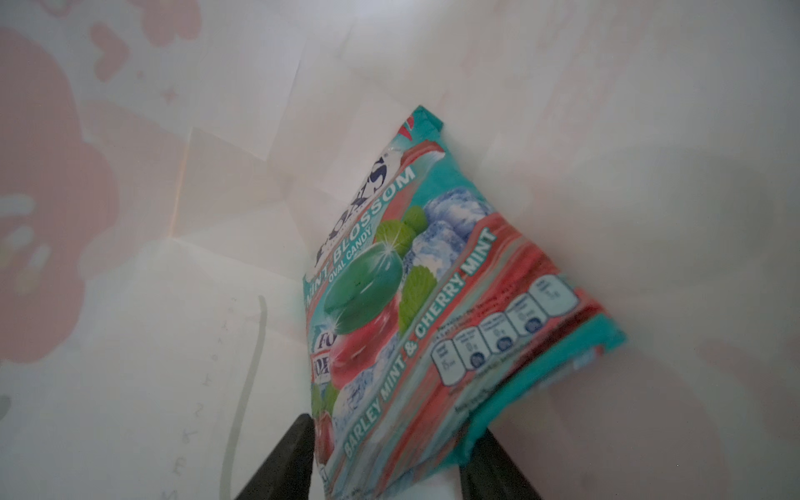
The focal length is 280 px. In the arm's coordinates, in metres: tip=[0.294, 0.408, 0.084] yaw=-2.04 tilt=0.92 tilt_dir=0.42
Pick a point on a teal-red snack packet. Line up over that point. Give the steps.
Teal-red snack packet: pixel (415, 281)
Spot straight below the gripper: (382, 430)
Gap right in the image ≈ 0.007 m
Gap up in the image ≈ 0.046 m
Image right, in the arm's axes = (cos(yaw), sin(yaw)) = (cos(-2.04), sin(-2.04)) = (-0.452, -0.892)
Image up, in the arm's axes = (-sin(yaw), cos(yaw)) = (0.892, -0.452)
Move = gap right × image right + gap up × image up = 0.007 × (-0.452, -0.892) + 0.046 × (0.892, -0.452) = (0.038, -0.027) m
New position = tip + move = (0.294, 0.408) + (0.038, -0.027) = (0.332, 0.381) m
Distance to move = √(0.038² + (-0.027)²) = 0.047 m
Lined up before the move (within 0.02 m)? 0.047 ≥ 0.02, so no
